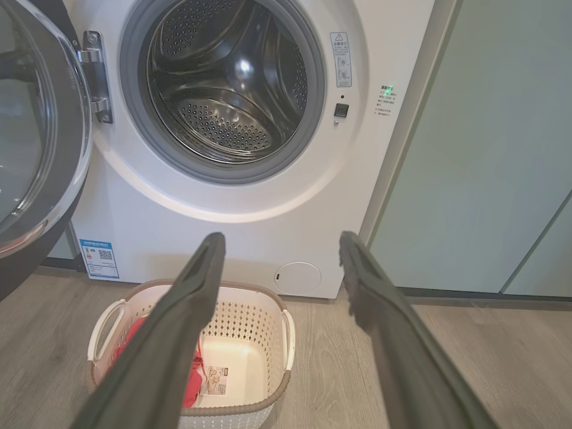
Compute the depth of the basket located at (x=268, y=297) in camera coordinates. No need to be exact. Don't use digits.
Five hundred sixty-eight millimetres.
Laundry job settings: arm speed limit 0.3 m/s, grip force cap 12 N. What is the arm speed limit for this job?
0.3 m/s
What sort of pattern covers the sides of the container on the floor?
Rows of small holes
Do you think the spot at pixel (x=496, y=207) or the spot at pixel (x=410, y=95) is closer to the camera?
The spot at pixel (x=410, y=95).
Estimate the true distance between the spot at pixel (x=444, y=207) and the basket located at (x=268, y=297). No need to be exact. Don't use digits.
Four hundred six millimetres.
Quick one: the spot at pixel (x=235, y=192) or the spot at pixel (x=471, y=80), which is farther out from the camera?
The spot at pixel (x=235, y=192).
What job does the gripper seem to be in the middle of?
It seems to be moving laundry between the basket and the washing machine.
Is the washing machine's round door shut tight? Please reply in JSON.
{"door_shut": false, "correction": "The round door is swung open to the left."}
